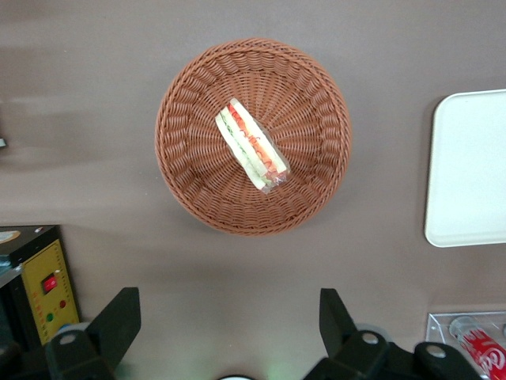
Is the gripper pointing at the sandwich tightly enough, meaning within 0.032 m? Answer in JSON.
Answer:
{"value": false}
Is the gripper pointing at the round reddish-brown wicker basket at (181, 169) tightly enough, meaning within 0.05 m? Answer in JSON.
Answer:
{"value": false}
the depth at the sandwich? Give it in metres. Answer in JSON.
Answer:
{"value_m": 0.414}
